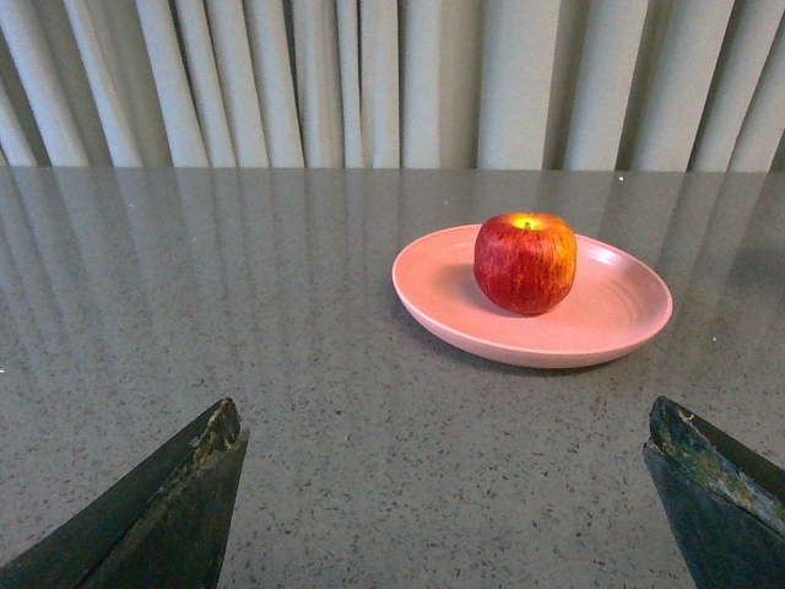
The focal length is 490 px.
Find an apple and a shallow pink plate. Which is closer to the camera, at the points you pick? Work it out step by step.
Apple: pixel (524, 250), depth ≈ 31.5 cm
Shallow pink plate: pixel (617, 306), depth ≈ 35.4 cm
Compare the depths: 31.5 < 35.4
Closer to the camera: apple
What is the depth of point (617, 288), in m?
0.371
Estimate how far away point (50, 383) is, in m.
0.290
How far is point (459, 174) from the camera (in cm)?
68.8
